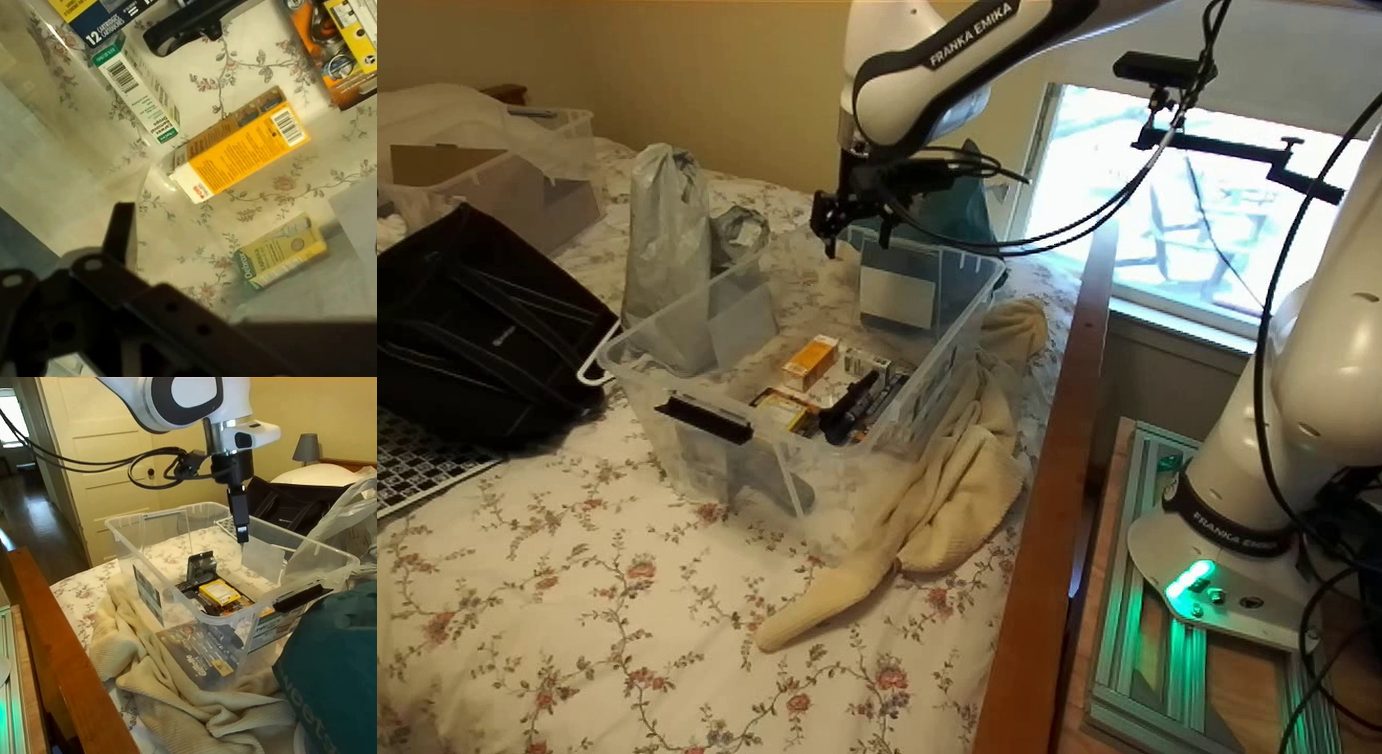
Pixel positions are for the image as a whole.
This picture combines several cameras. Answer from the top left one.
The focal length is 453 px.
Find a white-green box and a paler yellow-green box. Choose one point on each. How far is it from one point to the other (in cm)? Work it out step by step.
White-green box: at (138, 94), depth ~ 41.3 cm
Paler yellow-green box: at (280, 250), depth ~ 53.7 cm
Difference across the image ~ 22.9 cm
Depth difference = 53.7 - 41.3 = 12.4 cm
Straight-line distance = sqrt(difference across the image**2 + depth difference**2) = sqrt(22.9**2 + 12.4**2) = 26.0 cm
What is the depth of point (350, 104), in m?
0.448
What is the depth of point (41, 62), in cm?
42.1
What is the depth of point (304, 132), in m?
0.438
